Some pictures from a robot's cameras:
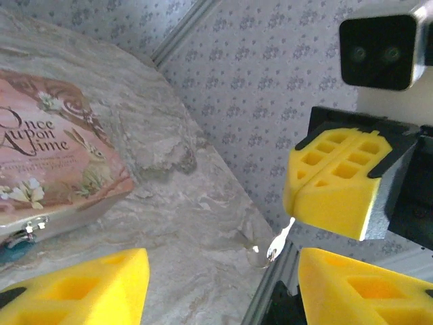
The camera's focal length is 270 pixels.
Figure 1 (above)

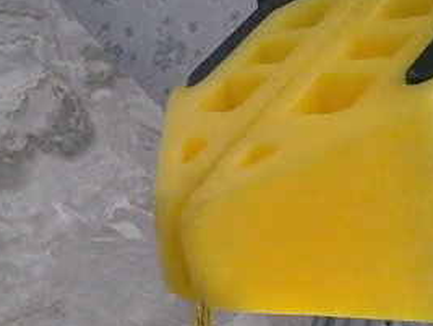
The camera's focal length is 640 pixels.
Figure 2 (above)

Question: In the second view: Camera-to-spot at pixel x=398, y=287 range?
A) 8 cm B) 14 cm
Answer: A

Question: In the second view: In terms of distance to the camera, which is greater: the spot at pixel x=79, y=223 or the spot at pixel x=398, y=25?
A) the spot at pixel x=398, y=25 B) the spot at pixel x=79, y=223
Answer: B

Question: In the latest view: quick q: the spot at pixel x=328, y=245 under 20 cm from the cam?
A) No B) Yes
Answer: B

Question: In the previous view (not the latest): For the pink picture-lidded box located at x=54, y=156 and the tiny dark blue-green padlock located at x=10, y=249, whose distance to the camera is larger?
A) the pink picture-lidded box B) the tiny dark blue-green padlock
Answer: A

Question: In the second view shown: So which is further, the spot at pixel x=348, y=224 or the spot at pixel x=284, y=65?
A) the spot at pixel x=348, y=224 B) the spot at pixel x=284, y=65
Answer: B

